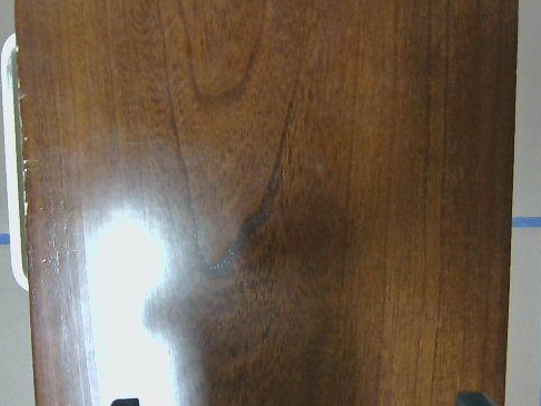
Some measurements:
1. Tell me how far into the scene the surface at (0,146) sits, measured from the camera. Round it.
48 centimeters, roughly.
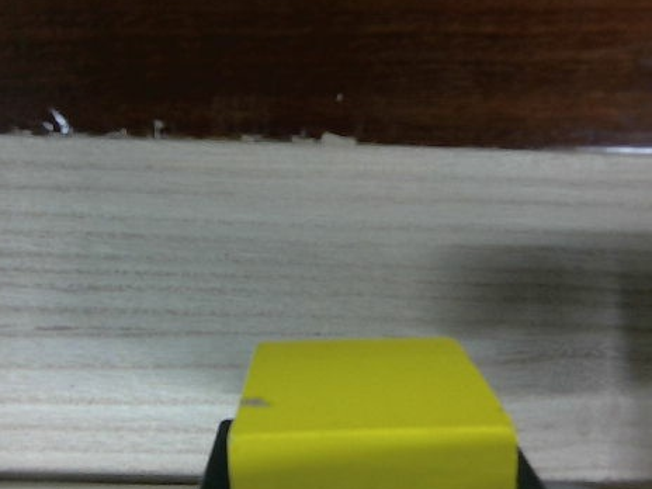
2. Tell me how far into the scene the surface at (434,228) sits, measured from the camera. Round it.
22 centimeters, roughly.
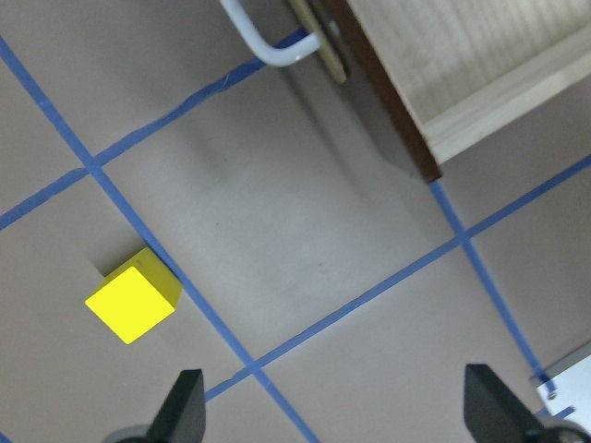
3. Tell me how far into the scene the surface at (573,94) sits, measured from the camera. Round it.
39 centimeters, roughly.
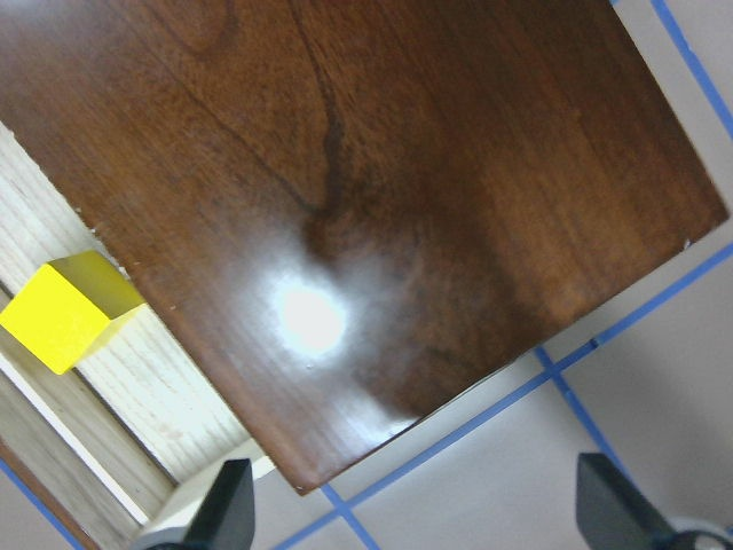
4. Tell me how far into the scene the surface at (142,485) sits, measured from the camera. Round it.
36 centimeters, roughly.
